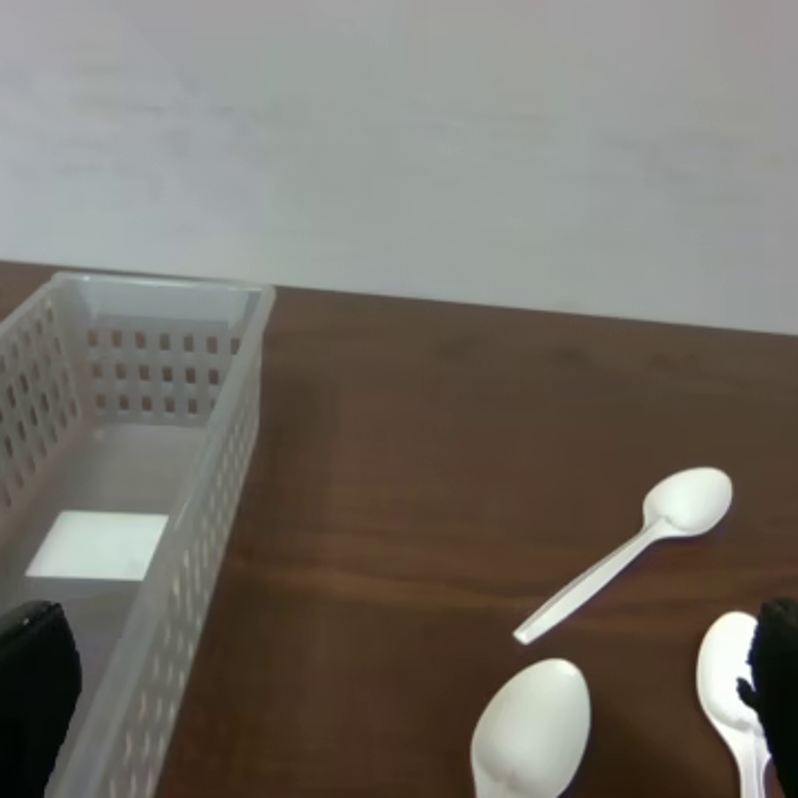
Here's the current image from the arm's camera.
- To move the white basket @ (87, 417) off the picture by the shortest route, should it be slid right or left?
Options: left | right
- left
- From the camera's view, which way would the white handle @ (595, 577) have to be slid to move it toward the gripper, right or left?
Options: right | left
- left
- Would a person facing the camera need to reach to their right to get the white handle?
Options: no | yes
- no
